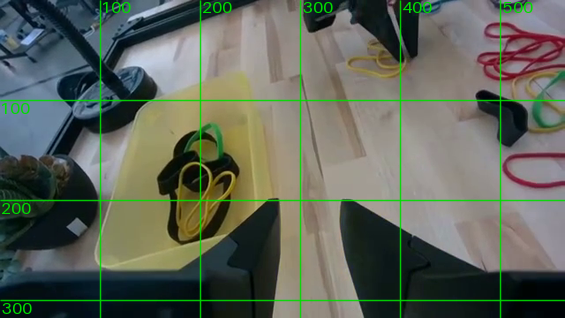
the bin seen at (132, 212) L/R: left
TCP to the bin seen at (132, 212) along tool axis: 11.7 cm
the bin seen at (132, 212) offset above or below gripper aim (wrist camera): 6.9 cm down
